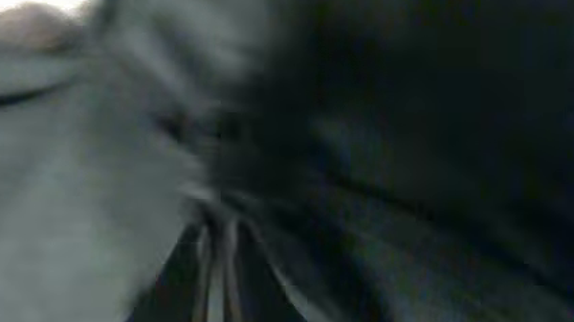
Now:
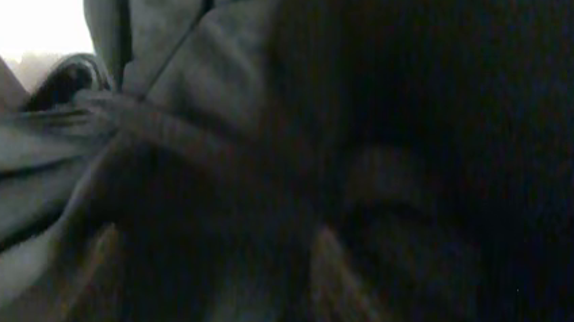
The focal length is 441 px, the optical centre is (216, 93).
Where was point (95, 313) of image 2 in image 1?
on the gripper
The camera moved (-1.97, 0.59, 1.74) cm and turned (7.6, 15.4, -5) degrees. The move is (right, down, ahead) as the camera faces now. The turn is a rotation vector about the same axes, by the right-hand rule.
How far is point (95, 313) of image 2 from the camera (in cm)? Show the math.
Same point in image 1: it moves with the camera, so can't triangulate
Estimated depth: about 7.6 cm
